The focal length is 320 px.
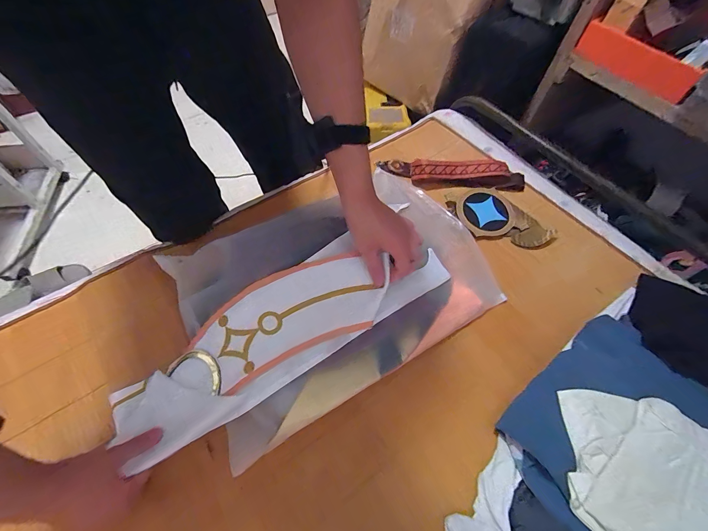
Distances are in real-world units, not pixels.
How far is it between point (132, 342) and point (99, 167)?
0.915 ft

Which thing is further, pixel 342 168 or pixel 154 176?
pixel 154 176

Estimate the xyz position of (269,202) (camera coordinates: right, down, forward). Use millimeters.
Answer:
(-179, -133, 675)

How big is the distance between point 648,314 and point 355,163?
588 millimetres

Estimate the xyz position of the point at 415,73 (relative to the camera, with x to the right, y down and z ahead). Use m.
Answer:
(0.213, -0.662, 1.107)

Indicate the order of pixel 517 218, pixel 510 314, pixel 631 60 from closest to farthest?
pixel 510 314 < pixel 517 218 < pixel 631 60

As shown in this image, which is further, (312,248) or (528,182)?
(528,182)

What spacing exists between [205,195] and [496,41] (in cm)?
94.9

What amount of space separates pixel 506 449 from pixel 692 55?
0.966m

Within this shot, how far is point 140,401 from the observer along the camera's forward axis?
0.423 m

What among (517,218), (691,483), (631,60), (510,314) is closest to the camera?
(691,483)

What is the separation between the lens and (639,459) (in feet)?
1.246

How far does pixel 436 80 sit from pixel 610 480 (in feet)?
3.579

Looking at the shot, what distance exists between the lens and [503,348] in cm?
50.9

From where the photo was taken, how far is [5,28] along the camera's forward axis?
0.373m

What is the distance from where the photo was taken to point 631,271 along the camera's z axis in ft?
1.935

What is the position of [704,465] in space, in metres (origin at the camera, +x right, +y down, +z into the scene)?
(0.418, 0.238, 0.382)

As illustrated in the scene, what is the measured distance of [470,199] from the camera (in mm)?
657

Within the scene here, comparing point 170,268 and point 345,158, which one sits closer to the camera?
point 345,158

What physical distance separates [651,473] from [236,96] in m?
0.847

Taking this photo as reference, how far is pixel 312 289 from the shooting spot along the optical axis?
48.5 cm

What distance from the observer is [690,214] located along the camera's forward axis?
0.950 meters

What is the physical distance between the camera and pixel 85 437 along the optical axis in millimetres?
429
